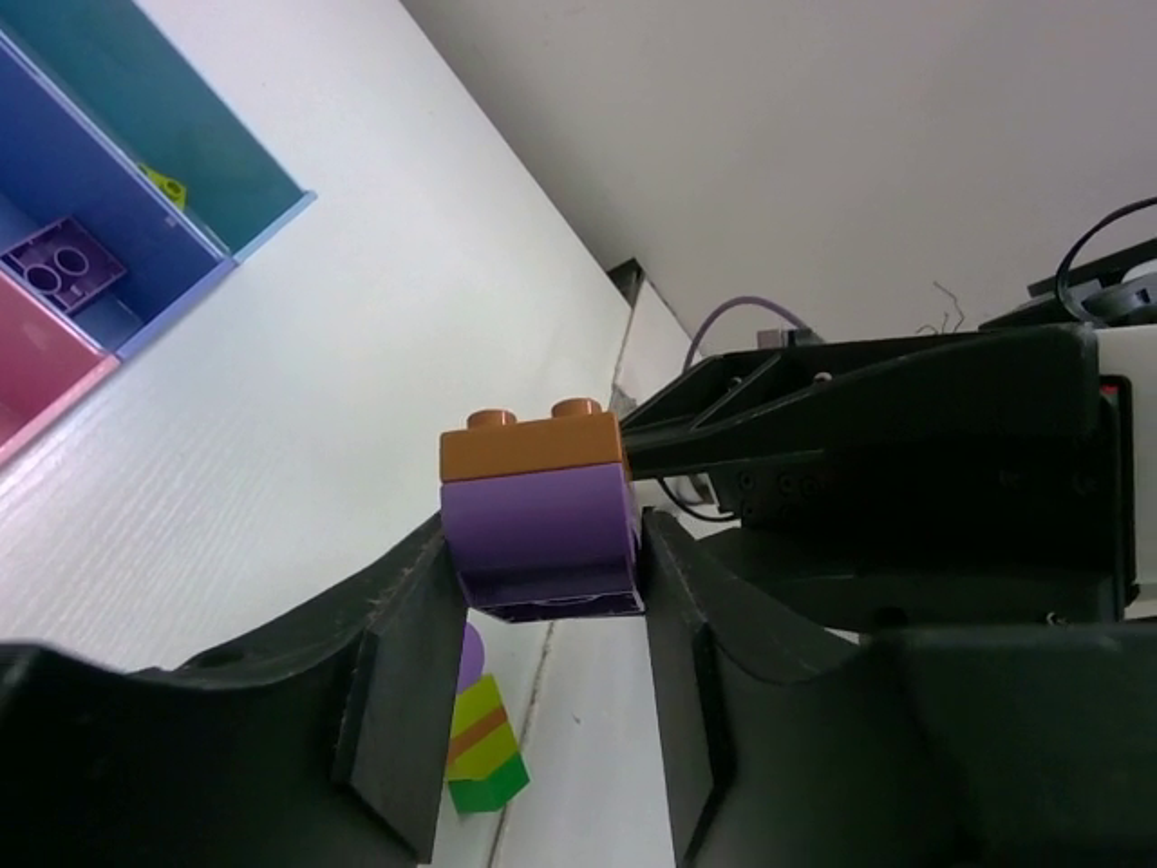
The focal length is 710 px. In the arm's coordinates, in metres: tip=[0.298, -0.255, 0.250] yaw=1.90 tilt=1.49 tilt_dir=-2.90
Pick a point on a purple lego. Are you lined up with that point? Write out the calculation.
Purple lego: pixel (64, 263)
Spot straight below the gripper: (110, 704)
Gap right in the picture ≈ -0.084 m
Gap up in the picture ≈ 0.168 m
Picture right, in the arm's axes = (cos(yaw), sin(yaw)) = (cos(1.90), sin(1.90)) = (-0.323, 0.946)
Picture up, in the arm's axes = (-sin(yaw), cos(yaw)) = (-0.946, -0.323)
Move = gap right · picture right + gap up · picture up = -0.084 · (-0.323, 0.946) + 0.168 · (-0.946, -0.323) = (-0.132, -0.134) m
Goal = tip + move = (0.298, -0.255) + (-0.132, -0.134) = (0.166, -0.389) m
Distance to move = √((-0.132)² + (-0.134)²) = 0.188 m
Lined up (within 0.02 m)? 0.188 ≥ 0.02, so no
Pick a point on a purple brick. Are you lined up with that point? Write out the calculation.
Purple brick: pixel (539, 525)
Spot straight below the gripper: (110, 704)
Gap right in the picture ≈ -0.018 m (measured in the arm's xy plane; from this camera angle, the point appears right of the landing spot)
Gap up in the picture ≈ -0.012 m (measured in the arm's xy plane; from this camera angle, the point appears above the landing spot)
Picture right, in the arm's axes = (cos(yaw), sin(yaw)) = (cos(1.90), sin(1.90)) = (-0.323, 0.946)
Picture up, in the arm's axes = (-sin(yaw), cos(yaw)) = (-0.946, -0.323)
Move = gap right · picture right + gap up · picture up = -0.018 · (-0.323, 0.946) + (-0.012) · (-0.946, -0.323) = (0.017, -0.013) m
Goal = tip + move = (0.298, -0.255) + (0.017, -0.013) = (0.315, -0.268) m
Distance to move = √(0.017² + (-0.013)²) = 0.021 m
Lined up (within 0.02 m)? 0.021 ≥ 0.02, so no
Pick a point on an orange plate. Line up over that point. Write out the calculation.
Orange plate: pixel (534, 443)
Spot straight below the gripper: (110, 704)
Gap right in the picture ≈ -0.022 m (measured in the arm's xy plane; from this camera angle, the point appears right of the landing spot)
Gap up in the picture ≈ 0.002 m
Picture right, in the arm's axes = (cos(yaw), sin(yaw)) = (cos(1.90), sin(1.90)) = (-0.323, 0.946)
Picture up, in the arm's axes = (-sin(yaw), cos(yaw)) = (-0.946, -0.323)
Move = gap right · picture right + gap up · picture up = -0.022 · (-0.323, 0.946) + 0.002 · (-0.946, -0.323) = (0.005, -0.021) m
Goal = tip + move = (0.298, -0.255) + (0.005, -0.021) = (0.303, -0.276) m
Distance to move = √(0.005² + (-0.021)²) = 0.022 m
Lined up already (within 0.02 m)? 0.022 ≥ 0.02, so no
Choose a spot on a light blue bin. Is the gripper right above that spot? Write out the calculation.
Light blue bin: pixel (127, 93)
Spot straight below the gripper: (110, 704)
Gap right in the picture ≈ -0.097 m (measured in the arm's xy plane; from this camera angle, the point appears right of the landing spot)
Gap up in the picture ≈ 0.268 m
Picture right, in the arm's axes = (cos(yaw), sin(yaw)) = (cos(1.90), sin(1.90)) = (-0.323, 0.946)
Picture up, in the arm's axes = (-sin(yaw), cos(yaw)) = (-0.946, -0.323)
Move = gap right · picture right + gap up · picture up = -0.097 · (-0.323, 0.946) + 0.268 · (-0.946, -0.323) = (-0.222, -0.178) m
Goal = tip + move = (0.298, -0.255) + (-0.222, -0.178) = (0.076, -0.433) m
Distance to move = √((-0.222)² + (-0.178)²) = 0.285 m
Lined up (within 0.02 m)? 0.285 ≥ 0.02, so no
